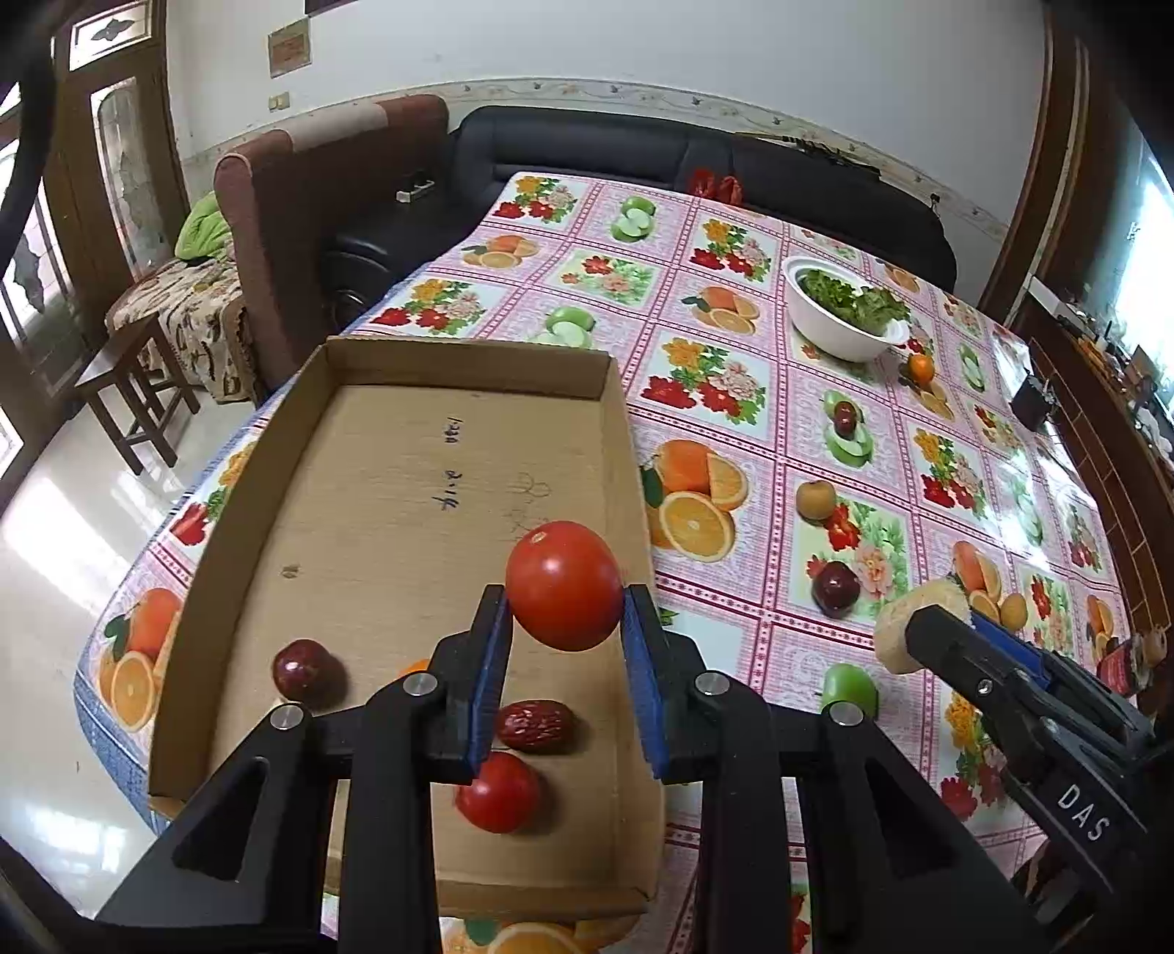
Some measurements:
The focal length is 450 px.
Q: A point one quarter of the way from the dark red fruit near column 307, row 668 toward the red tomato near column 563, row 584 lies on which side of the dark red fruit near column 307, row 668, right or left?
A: Right
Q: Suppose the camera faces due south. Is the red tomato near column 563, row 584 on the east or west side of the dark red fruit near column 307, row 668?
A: West
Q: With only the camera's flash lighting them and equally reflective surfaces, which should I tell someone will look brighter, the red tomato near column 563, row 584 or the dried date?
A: The red tomato
